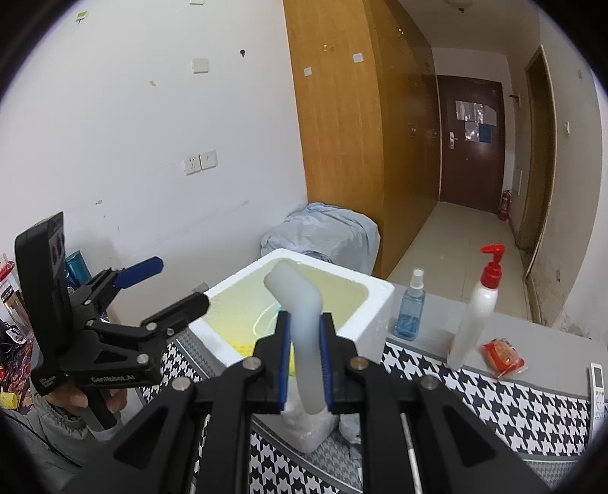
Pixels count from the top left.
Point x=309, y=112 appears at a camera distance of 51.3 inches.
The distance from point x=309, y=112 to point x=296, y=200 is 24.6 inches.
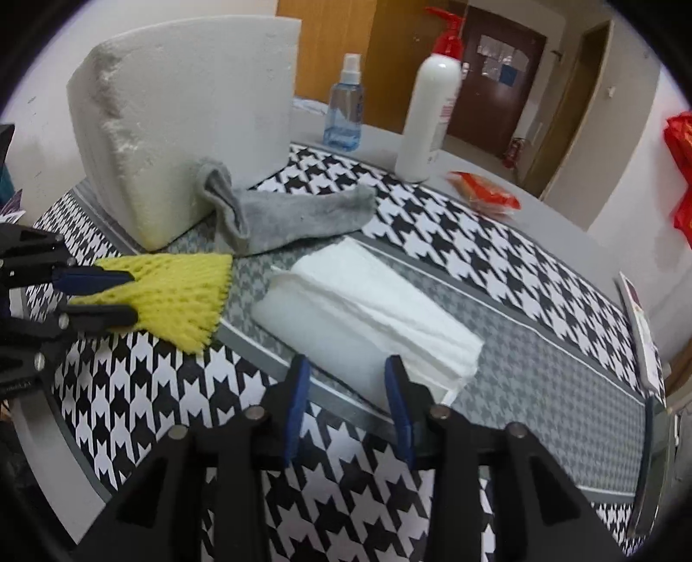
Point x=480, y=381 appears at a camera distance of 5.3 inches.
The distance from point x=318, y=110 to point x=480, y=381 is 53.9 inches.
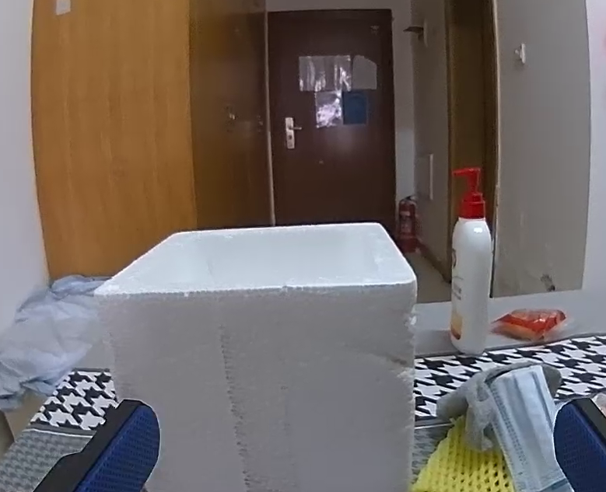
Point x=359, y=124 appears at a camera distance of 153.3 inches.
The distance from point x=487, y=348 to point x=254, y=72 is 113.7 inches.
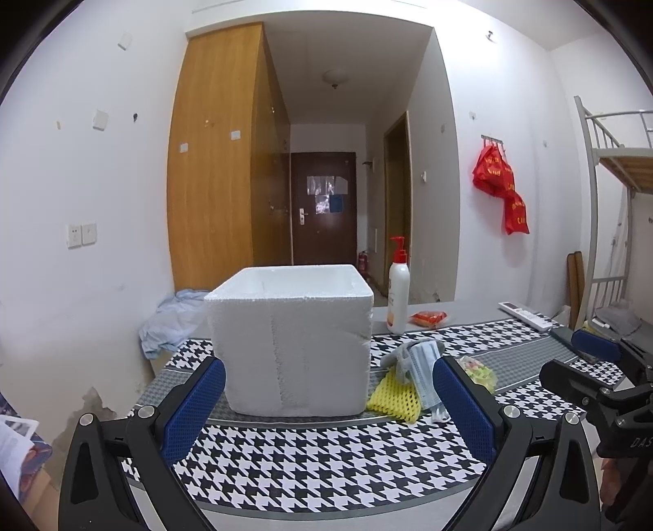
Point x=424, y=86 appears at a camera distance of 57.4 inches.
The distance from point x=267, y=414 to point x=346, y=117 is 157.9 inches.
